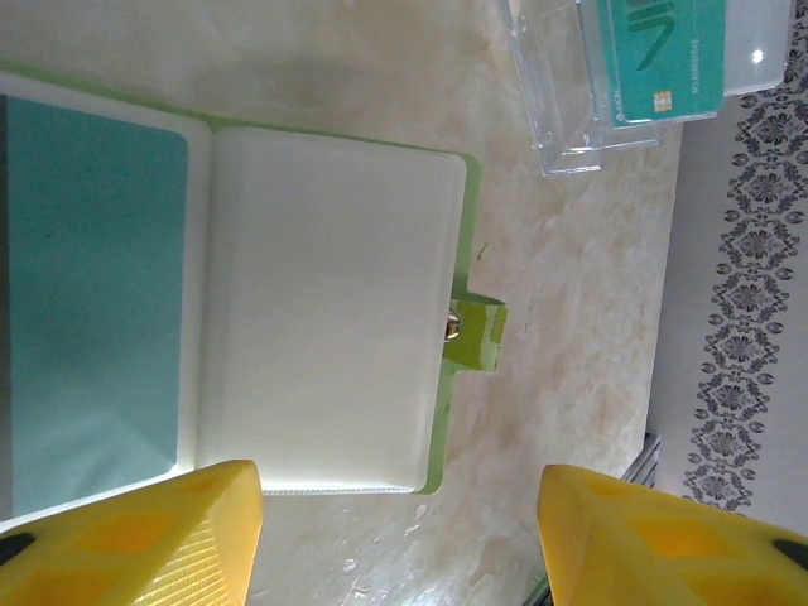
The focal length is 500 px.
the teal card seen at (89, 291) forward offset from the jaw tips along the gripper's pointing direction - 3 centimeters
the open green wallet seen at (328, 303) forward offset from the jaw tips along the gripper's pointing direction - 5 centimeters
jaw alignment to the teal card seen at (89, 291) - Left 7 centimeters, then up 3 centimeters
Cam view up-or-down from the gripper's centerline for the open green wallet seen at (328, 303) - Up
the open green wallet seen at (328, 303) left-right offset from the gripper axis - Left 2 centimeters
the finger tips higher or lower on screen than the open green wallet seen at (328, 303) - Lower
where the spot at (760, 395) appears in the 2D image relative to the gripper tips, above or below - Above
